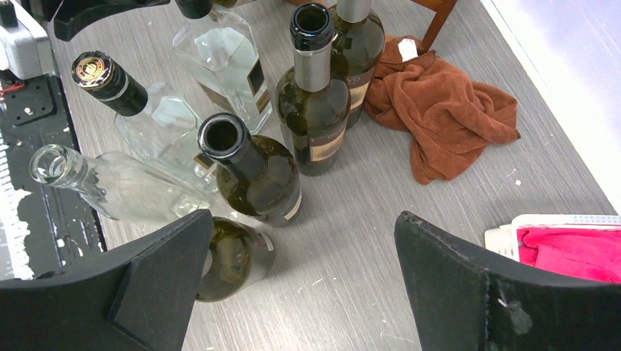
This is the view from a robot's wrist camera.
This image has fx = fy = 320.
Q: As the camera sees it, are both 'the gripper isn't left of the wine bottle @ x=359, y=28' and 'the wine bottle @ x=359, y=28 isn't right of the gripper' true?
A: No
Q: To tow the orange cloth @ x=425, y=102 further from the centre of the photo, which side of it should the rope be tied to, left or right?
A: Right
